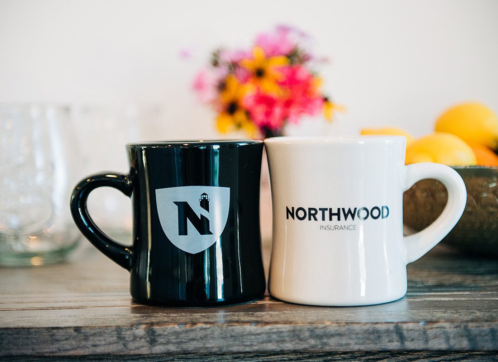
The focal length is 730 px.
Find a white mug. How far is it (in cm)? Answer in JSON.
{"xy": [348, 218], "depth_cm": 42.9}
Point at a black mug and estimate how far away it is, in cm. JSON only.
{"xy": [187, 222], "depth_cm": 43.1}
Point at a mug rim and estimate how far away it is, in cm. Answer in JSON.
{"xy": [334, 140], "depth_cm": 42.7}
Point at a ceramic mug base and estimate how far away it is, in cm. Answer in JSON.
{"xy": [199, 303], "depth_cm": 43.4}
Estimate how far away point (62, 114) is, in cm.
60.8
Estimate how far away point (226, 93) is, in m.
0.726
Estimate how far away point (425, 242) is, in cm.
45.8
